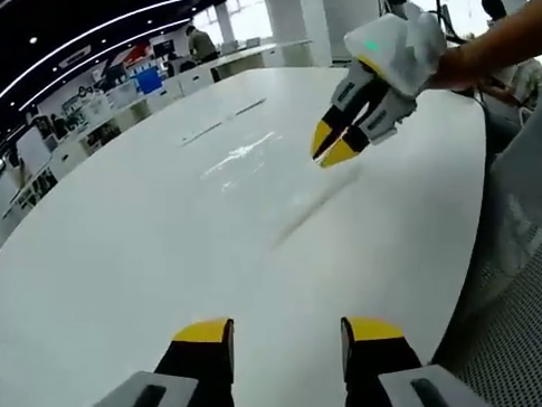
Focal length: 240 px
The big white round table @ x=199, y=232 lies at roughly 0.297 metres from the camera.
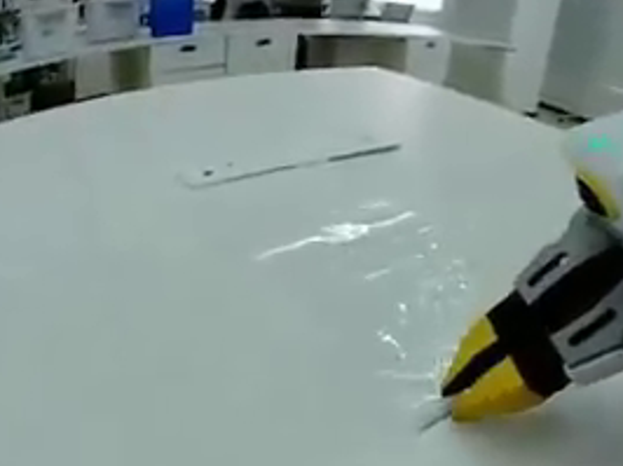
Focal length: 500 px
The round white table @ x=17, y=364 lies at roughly 0.289 metres from the camera.
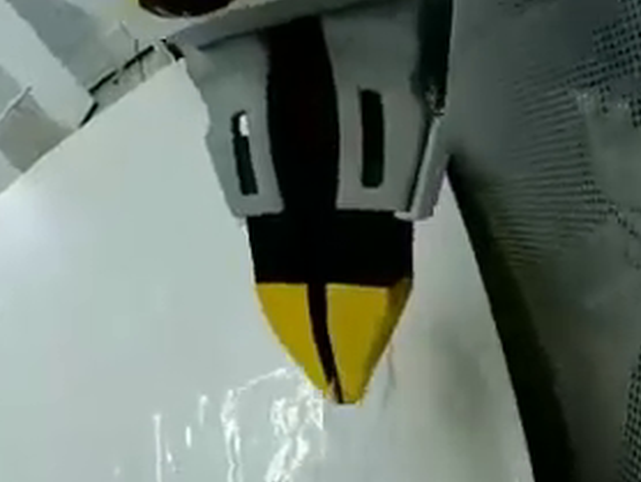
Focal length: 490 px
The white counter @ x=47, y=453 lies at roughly 0.321 metres from the camera.
